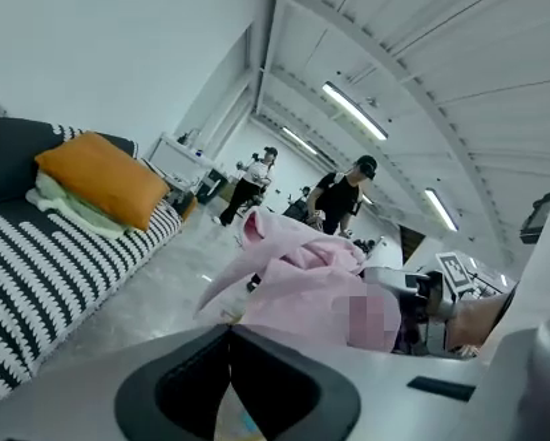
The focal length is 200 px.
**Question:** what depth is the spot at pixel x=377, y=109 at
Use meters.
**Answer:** 2.70 m

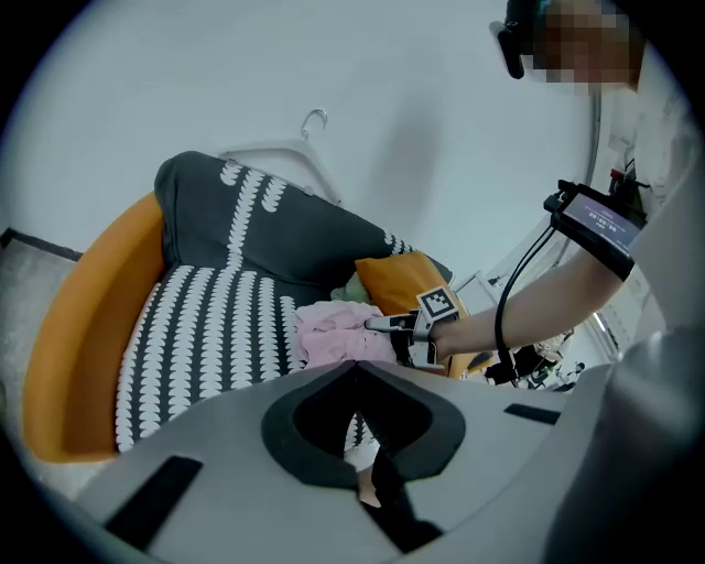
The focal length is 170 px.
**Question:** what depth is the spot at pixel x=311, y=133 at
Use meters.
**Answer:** 0.35 m

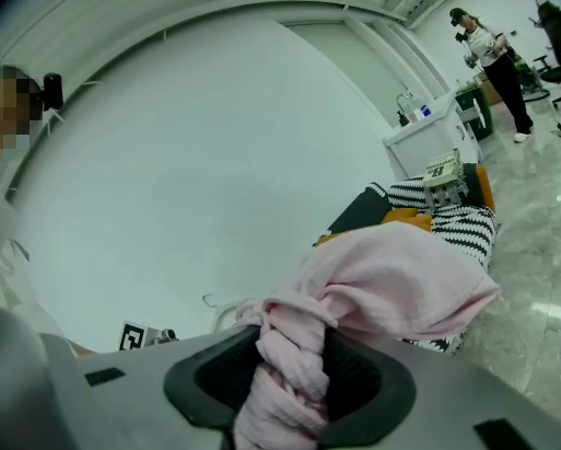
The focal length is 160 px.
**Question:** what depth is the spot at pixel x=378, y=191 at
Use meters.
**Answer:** 0.94 m

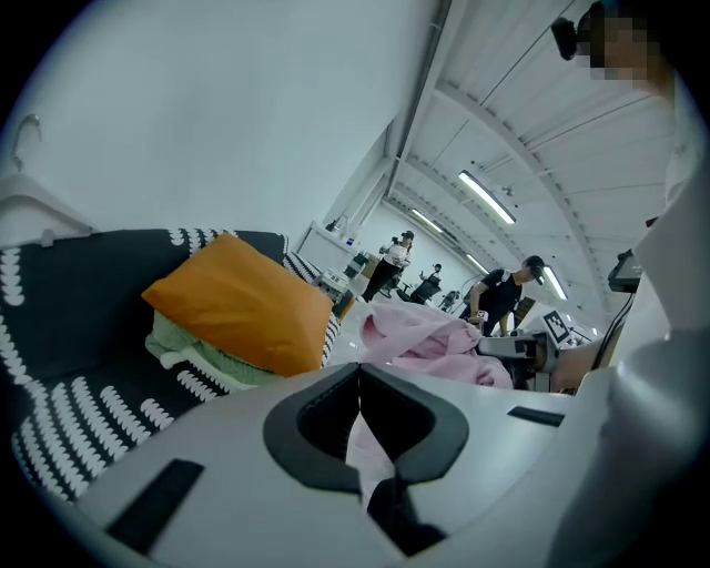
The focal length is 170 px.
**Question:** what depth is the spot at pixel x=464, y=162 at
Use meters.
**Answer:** 1.95 m

